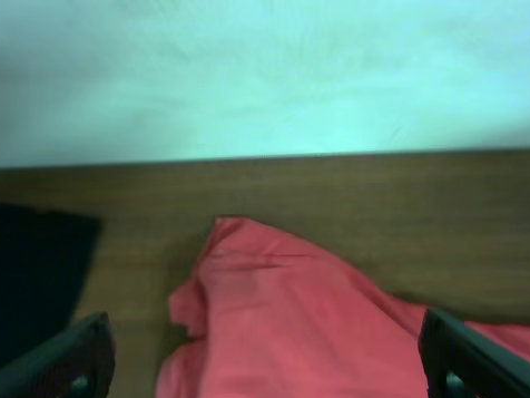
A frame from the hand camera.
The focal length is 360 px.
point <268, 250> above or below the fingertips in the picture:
above
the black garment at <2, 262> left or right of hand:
left
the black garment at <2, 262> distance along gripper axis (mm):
190
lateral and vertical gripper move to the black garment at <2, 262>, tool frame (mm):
236 left, 117 down
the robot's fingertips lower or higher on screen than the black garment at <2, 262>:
lower
